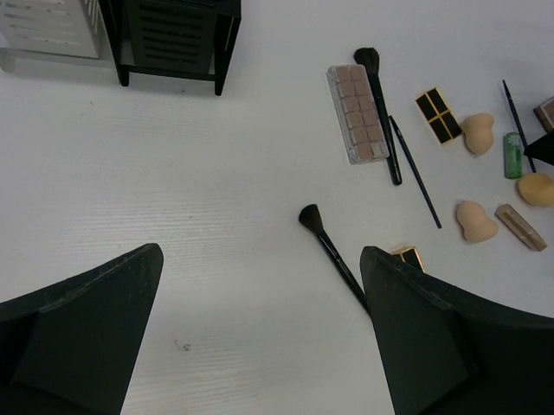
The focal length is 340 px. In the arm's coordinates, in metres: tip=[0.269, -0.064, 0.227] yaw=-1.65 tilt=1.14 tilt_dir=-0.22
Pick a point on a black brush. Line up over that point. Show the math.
Black brush: pixel (366, 56)
Going straight down, the gripper lands at: (208, 274)
Error right in the picture: about 0.189 m
Error up in the picture: about 0.284 m
Picture right, in the arm's axes = (cos(yaw), sin(yaw)) = (cos(-1.65), sin(-1.65)) = (-0.079, -0.997)
Picture up, in the arm's axes = (-sin(yaw), cos(yaw)) = (0.997, -0.079)
Move = error right * picture right + error up * picture up = 0.189 * (-0.079, -0.997) + 0.284 * (0.997, -0.079) = (0.268, -0.211) m
Goal = tip + move = (0.269, -0.064) + (0.268, -0.211) = (0.537, -0.275) m
Distance to move = sqrt(0.268^2 + (-0.211)^2) = 0.341 m
Already lined up (within 0.02 m)? 0.341 >= 0.02, so no
